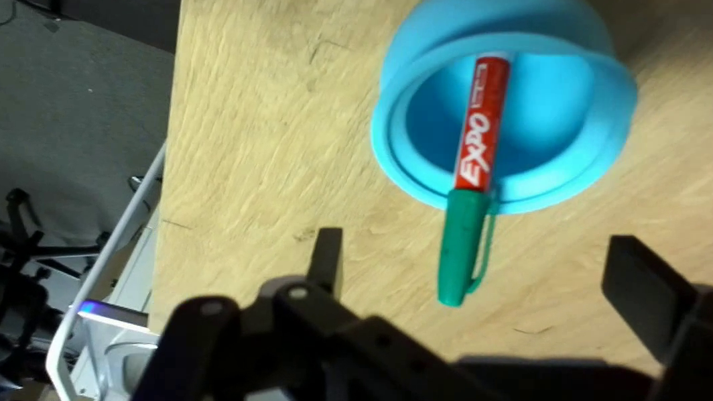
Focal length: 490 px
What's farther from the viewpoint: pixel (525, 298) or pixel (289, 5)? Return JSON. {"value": "pixel (525, 298)"}
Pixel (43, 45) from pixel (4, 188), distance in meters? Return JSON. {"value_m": 0.859}
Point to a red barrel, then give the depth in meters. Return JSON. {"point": [486, 108], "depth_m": 0.201}
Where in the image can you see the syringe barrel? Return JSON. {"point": null}
